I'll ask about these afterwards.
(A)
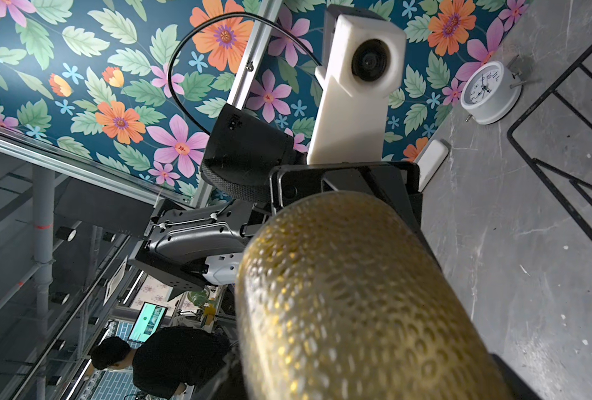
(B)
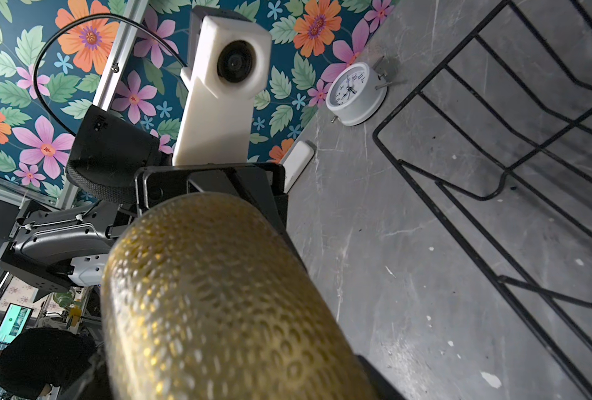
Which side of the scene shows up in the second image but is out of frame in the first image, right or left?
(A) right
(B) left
A

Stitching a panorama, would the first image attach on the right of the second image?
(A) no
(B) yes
A

